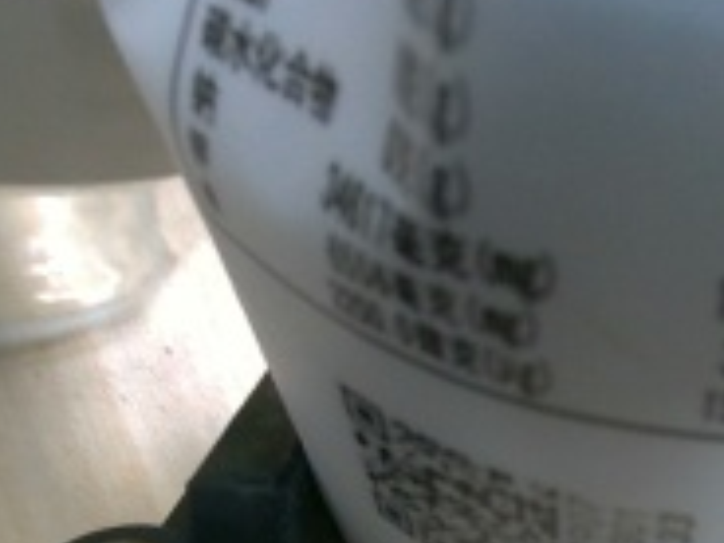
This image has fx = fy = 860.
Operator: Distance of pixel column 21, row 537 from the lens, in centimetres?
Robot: Depth: 15.0 cm.
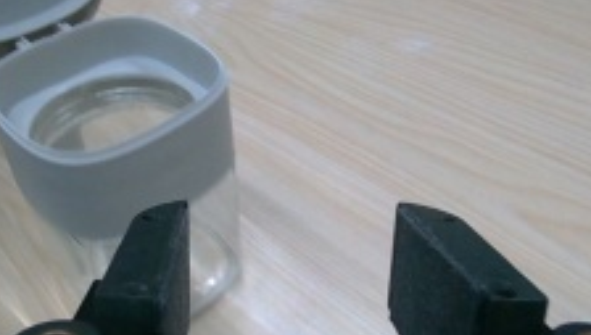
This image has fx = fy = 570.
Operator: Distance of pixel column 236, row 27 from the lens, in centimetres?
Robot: Depth: 42.3 cm.
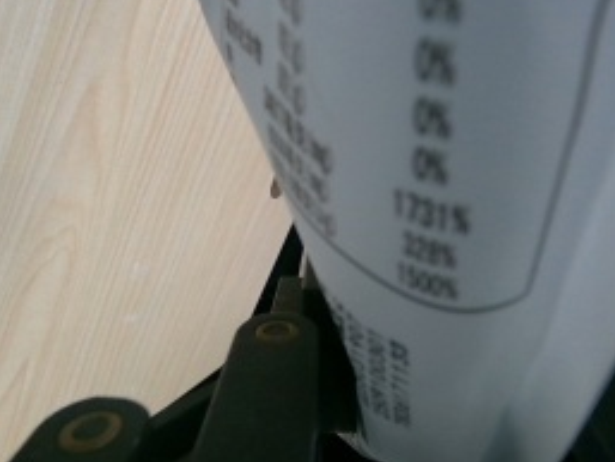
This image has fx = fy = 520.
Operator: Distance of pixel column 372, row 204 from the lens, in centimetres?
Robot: Depth: 5.5 cm.
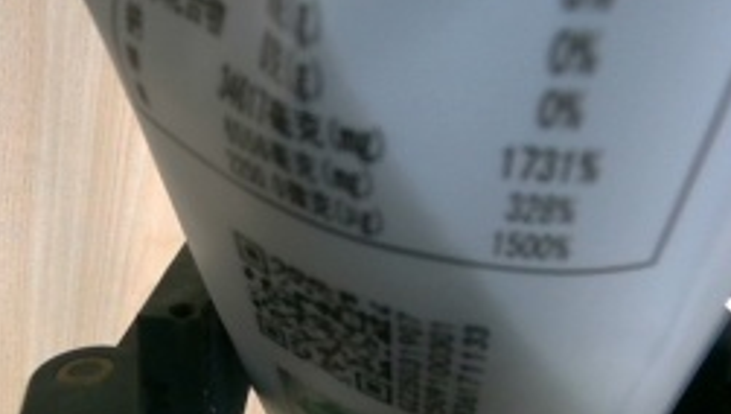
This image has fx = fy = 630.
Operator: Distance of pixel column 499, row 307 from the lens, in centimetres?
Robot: Depth: 5.5 cm.
